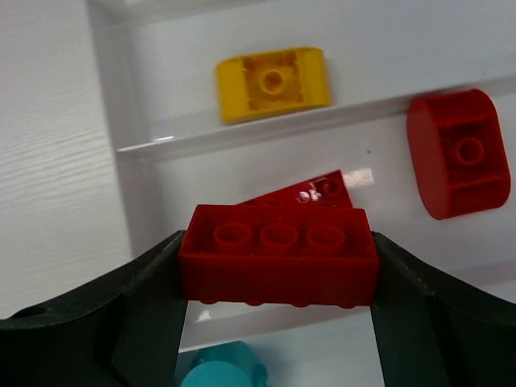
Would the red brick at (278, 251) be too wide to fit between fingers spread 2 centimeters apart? yes
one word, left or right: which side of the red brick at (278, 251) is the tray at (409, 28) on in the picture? right
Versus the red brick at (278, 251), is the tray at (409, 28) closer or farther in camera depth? farther
